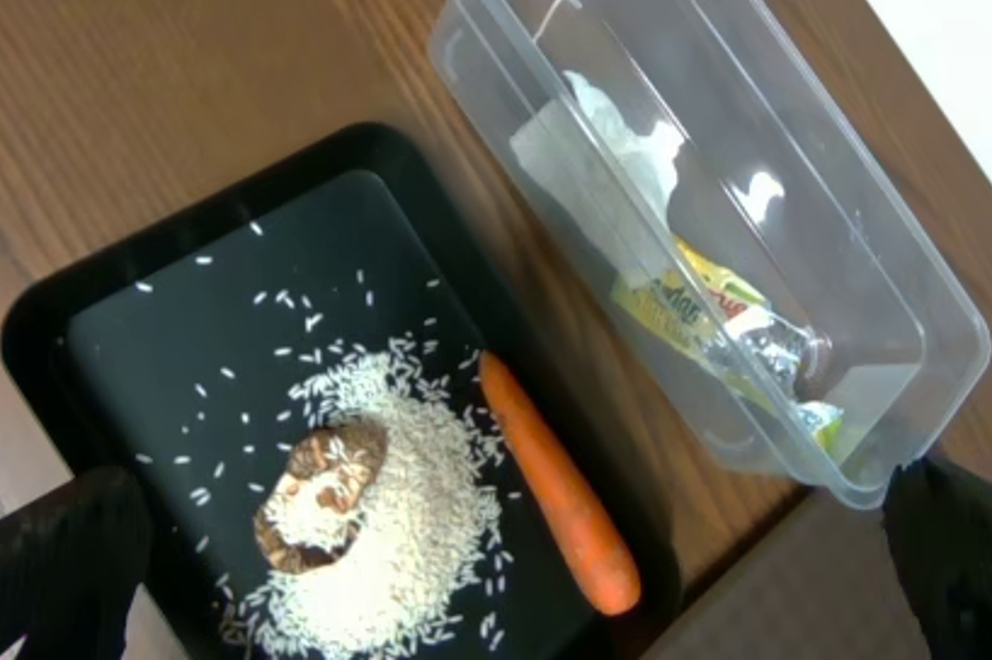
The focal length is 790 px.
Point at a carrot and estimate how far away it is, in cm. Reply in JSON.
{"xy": [593, 547], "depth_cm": 36.8}
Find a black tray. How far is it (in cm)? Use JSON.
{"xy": [117, 343], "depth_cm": 34.1}
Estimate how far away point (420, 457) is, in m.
0.37
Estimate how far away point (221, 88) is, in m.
0.39
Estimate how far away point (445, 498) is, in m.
0.37
